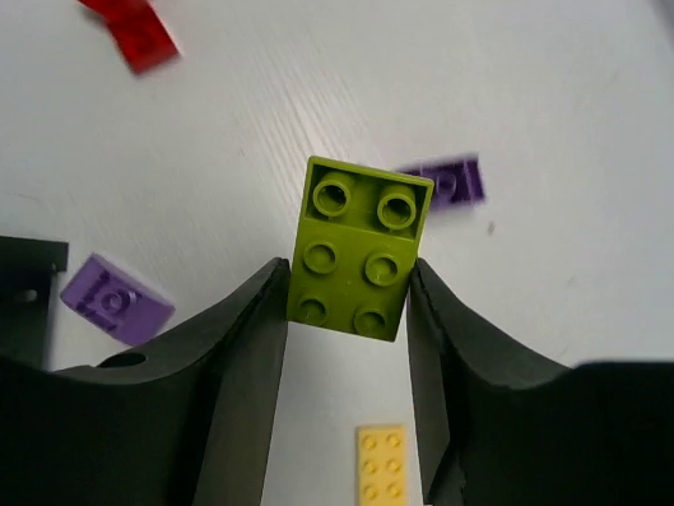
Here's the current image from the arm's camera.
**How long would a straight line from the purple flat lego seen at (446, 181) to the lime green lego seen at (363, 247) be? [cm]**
Approximately 21.1 centimetres.

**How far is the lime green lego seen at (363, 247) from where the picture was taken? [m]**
Approximately 0.126 metres.

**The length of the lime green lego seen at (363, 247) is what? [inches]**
I'd guess 1.7 inches.

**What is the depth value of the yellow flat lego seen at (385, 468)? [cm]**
Depth: 33.3 centimetres.

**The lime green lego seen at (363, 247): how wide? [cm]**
roughly 3.0 centimetres

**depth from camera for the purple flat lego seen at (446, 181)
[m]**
0.327 metres or so.

